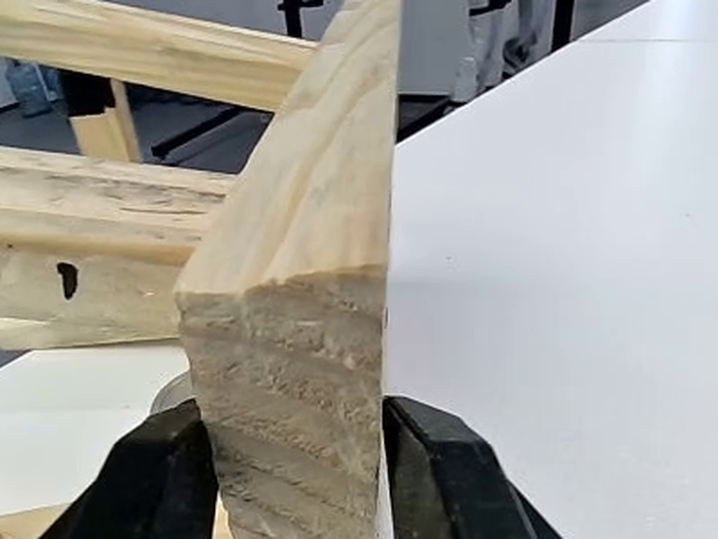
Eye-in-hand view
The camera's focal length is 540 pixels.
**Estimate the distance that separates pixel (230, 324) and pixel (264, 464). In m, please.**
Just about 0.026 meters.

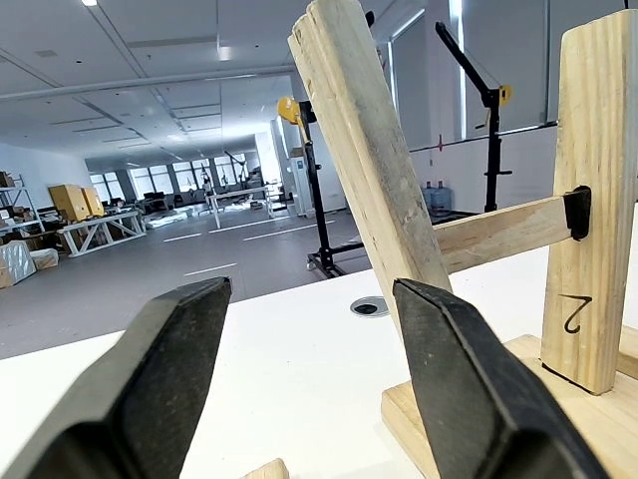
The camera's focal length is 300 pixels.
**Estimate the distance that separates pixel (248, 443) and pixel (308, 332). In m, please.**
Just about 0.146 meters.

